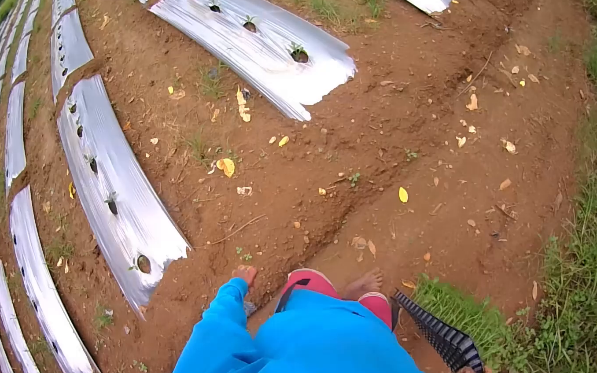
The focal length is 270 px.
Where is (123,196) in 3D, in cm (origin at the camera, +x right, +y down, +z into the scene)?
(-99.4, 2.7, 131.2)

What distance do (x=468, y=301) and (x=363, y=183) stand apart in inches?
31.43

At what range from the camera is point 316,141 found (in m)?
1.343

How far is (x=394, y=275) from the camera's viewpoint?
125.0cm

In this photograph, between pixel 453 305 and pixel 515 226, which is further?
pixel 515 226

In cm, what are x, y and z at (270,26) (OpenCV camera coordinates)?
(-17.3, -97.0, 142.4)

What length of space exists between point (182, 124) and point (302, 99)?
0.807m

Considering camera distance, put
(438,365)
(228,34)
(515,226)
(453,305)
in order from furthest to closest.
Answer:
1. (228,34)
2. (515,226)
3. (438,365)
4. (453,305)

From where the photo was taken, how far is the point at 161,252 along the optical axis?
1.233 metres

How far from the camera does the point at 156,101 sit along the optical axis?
167.9 centimetres

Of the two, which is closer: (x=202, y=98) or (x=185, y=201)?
(x=185, y=201)

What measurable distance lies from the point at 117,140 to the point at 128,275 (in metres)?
0.843

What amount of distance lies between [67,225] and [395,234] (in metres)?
2.395

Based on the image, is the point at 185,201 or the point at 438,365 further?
the point at 185,201

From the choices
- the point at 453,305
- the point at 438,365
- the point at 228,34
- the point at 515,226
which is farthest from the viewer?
the point at 228,34

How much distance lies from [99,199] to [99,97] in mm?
891

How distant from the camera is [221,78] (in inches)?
61.43

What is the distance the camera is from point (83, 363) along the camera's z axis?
4.060ft

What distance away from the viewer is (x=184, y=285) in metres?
1.174

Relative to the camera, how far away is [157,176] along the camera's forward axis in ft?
4.912

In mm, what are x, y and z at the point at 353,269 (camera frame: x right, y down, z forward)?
(279, 419, 1321)

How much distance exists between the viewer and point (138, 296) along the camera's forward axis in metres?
1.221

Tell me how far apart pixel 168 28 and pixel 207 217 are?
164.1cm
